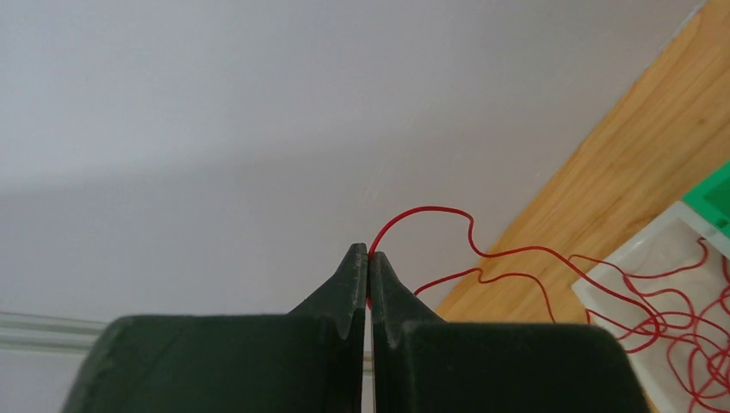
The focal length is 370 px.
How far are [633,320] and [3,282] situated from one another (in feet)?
2.233

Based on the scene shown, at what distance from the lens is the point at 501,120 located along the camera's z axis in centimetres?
44.1

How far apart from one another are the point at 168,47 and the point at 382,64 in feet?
0.638

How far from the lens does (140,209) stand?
0.410 meters

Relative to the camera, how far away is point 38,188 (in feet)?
1.218

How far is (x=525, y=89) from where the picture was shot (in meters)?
0.422

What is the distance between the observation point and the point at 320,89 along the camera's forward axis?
0.373 m

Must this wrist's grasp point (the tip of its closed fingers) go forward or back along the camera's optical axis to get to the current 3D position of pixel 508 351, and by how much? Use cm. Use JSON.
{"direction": "back", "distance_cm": 11.6}

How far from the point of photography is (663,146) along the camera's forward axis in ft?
1.312

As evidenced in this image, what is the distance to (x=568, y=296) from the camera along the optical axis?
448mm

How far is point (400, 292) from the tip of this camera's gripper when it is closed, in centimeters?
5.1

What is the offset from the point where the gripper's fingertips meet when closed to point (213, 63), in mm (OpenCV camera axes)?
(-144, -152, 186)

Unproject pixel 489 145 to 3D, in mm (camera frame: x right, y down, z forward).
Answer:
(146, -80, 459)

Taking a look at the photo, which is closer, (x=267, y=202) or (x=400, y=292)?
(x=400, y=292)

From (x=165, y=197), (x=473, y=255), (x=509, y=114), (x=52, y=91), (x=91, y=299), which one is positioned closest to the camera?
(x=52, y=91)

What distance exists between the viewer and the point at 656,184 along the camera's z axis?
397 millimetres

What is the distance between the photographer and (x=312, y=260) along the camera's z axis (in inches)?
20.23

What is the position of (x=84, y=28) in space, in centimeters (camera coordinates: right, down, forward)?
(-23.3, -14.8, 29.9)

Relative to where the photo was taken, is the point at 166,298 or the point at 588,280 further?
the point at 166,298

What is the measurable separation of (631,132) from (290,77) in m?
0.395

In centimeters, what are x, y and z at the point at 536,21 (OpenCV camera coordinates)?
(16.9, -19.4, 37.7)

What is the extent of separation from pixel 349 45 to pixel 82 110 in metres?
0.253

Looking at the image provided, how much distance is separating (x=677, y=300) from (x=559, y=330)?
1.354ft

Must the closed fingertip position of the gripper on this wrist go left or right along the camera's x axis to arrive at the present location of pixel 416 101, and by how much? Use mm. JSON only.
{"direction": "right", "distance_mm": 49}

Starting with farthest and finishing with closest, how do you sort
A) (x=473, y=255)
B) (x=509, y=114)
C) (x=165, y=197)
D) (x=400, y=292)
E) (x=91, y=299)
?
(x=473, y=255) → (x=91, y=299) → (x=509, y=114) → (x=165, y=197) → (x=400, y=292)

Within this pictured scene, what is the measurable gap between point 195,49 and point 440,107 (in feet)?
0.817

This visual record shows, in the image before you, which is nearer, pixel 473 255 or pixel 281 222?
pixel 281 222
